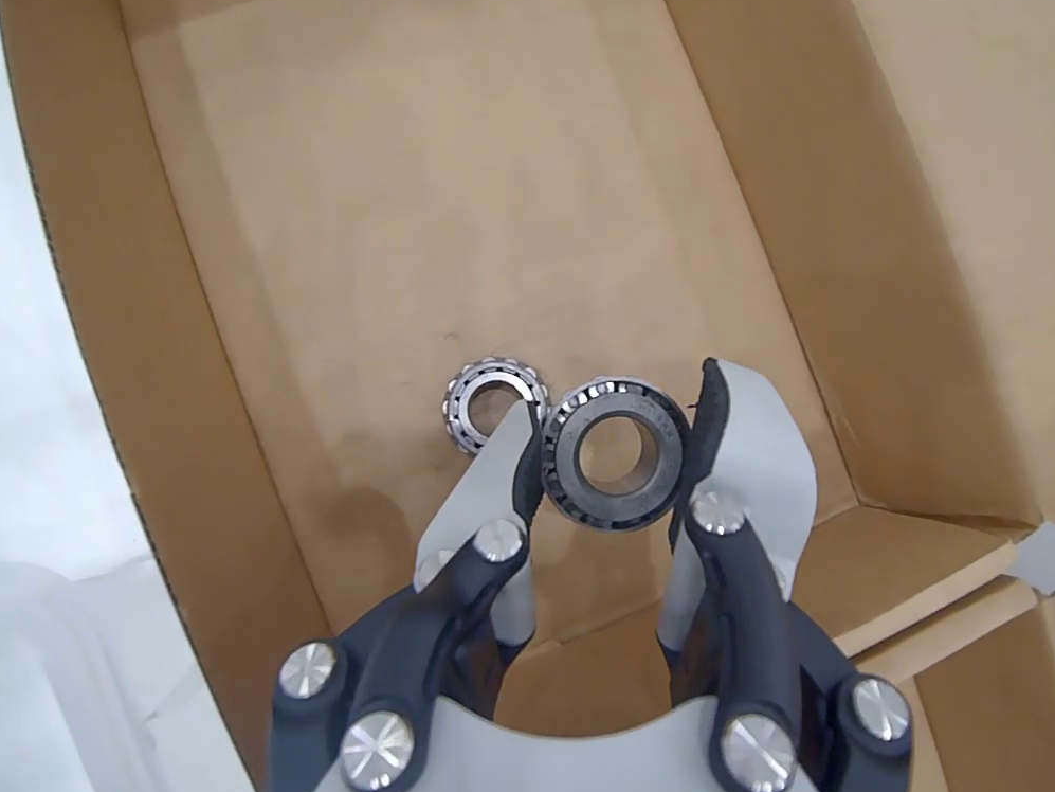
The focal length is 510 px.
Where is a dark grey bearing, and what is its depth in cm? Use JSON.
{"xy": [618, 506], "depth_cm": 12.0}
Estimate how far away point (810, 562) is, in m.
0.167
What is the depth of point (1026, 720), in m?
0.142
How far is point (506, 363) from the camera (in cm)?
16.8
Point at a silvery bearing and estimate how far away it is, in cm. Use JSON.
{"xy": [459, 396], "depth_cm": 16.8}
